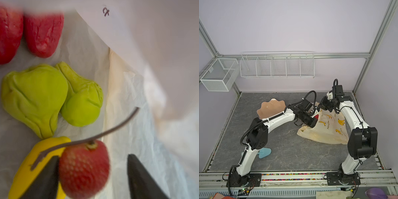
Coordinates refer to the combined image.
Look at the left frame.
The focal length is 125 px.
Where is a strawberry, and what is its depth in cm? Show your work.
Location: (84, 171)
Edges: (59, 177), (109, 166)
Span in the image = √((109 - 59)² + (177 - 166)²) = 51 px
Physical span ≈ 3.4 cm
Depth = focal length × physical span / span in the image = 125 × 3.4 / 51 = 8.3 cm
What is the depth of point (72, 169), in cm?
7.8
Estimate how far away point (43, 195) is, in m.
0.065
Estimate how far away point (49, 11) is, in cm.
14.2
